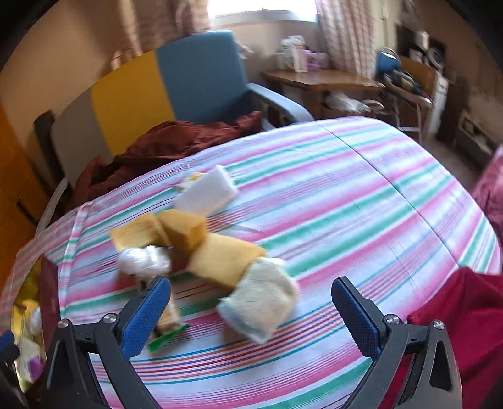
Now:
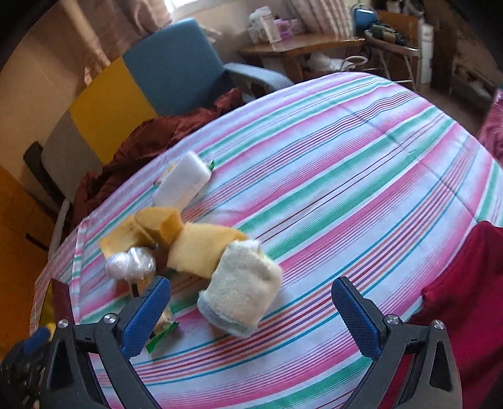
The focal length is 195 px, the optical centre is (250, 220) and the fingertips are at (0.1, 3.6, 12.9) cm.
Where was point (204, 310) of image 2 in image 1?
[227, 315]
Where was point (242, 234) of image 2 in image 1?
[265, 252]
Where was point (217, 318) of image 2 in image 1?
[241, 324]
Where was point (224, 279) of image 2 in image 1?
[251, 289]
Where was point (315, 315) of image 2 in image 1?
[322, 328]
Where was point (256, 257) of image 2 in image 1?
[282, 273]
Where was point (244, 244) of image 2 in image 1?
[272, 261]
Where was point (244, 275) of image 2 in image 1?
[271, 287]
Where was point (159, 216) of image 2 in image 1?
[187, 222]
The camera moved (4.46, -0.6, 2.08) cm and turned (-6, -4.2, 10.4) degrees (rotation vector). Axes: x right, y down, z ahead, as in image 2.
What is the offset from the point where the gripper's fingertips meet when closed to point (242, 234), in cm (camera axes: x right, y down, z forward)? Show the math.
In image 1: (265, 252)
Lens distortion: small
Without the rotation = (265, 252) rotated by (6, 4.2, -10.4) degrees = (283, 227)
Shift in x = 283 − 242 = 41 px
Pixels from centre = 283 − 250 = 33 px
Depth = (focal length × move right − pixels from centre × move ahead) ÷ shift = (195 × 4.46 − 33 × 2.08) ÷ 41 = (869.7 − 68.64) ÷ 41 = 801.06 ÷ 41 = 19.5 cm
Right of the camera = (x − centre x) × depth ÷ focal length = (242 − 250) × 19.5 ÷ 195 = -0.8 cm
Down from the camera = (y − centre y) × depth ÷ focal length = (234 − 220) × 19.5 ÷ 195 = 1.4 cm
From the fingertips = (right, down, depth) − fingertips = (-0.8, 1.4, 19.5) − (0.1, 3.6, 12.9) = (-0.9, -2.2, 6.6) cm
Would closing now pinch that exact spot? no
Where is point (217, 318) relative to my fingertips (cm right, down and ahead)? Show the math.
In image 1: (241, 324)
Lens distortion: too large to triangulate
Depth by eye ≈ 13.9 cm
Right of the camera ≈ -2.6 cm
Down from the camera ≈ 7.8 cm
From the fingertips = (right, down, depth) − fingertips = (-2.6, 7.8, 13.9) − (0.1, 3.6, 12.9) = (-2.7, 4.2, 1.0) cm
Would closing now pinch that exact spot? no
